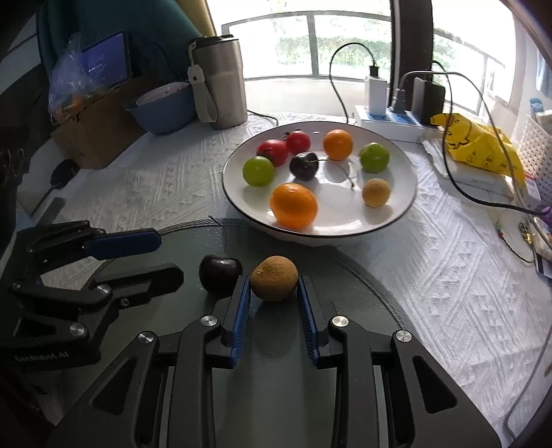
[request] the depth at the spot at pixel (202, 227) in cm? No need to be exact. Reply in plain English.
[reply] Around 18 centimeters.
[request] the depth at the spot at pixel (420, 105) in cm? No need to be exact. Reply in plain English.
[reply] Around 21 centimeters.
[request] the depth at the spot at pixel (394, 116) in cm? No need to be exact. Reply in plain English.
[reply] Around 25 centimeters.
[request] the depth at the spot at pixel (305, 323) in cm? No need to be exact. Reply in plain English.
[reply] Around 9 centimeters.
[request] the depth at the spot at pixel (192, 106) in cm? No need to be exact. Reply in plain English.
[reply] Around 34 centimeters.
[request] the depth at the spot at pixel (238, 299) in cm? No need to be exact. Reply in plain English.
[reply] Around 10 centimeters.
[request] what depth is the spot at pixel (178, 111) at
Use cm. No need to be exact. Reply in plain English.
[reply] That's 32 centimeters.
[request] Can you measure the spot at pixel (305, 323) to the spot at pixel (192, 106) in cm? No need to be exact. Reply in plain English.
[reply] Around 41 centimeters, point to point.
